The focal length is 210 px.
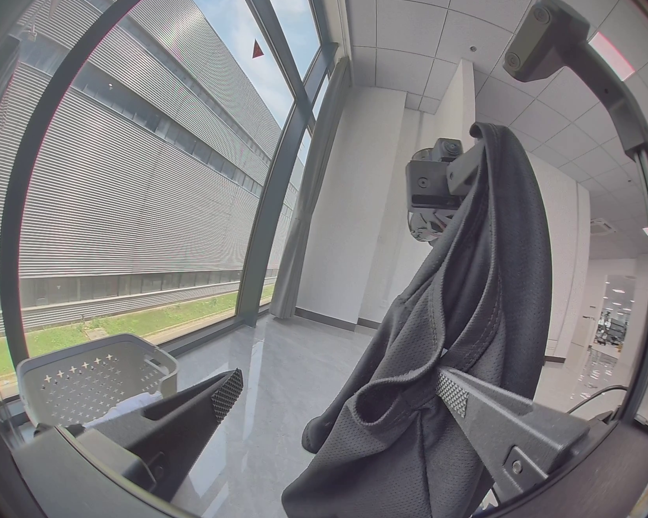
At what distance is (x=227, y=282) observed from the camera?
4.010 feet

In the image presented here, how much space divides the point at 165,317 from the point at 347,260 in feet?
4.816

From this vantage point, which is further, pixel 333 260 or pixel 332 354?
pixel 333 260

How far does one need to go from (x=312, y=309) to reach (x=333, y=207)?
99.0 cm

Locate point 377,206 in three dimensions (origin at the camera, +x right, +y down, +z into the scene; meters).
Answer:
(0.514, -0.503, 1.901)

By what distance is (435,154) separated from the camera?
19.9 centimetres

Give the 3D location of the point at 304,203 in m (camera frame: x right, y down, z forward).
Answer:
(-0.162, -0.468, 1.708)

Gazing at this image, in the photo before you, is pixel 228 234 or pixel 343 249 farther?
pixel 343 249

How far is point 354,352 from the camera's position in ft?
4.597

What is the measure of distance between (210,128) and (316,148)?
3.631ft

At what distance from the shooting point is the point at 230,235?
1174 millimetres

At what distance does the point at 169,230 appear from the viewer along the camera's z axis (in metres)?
0.765

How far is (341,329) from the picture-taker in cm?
177.0

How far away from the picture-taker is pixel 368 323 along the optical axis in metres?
2.036

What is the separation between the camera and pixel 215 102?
2.558ft

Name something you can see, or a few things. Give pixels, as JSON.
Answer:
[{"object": "garment", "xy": [444, 343]}]

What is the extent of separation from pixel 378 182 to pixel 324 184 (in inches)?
21.06

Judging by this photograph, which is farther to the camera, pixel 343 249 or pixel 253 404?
pixel 343 249
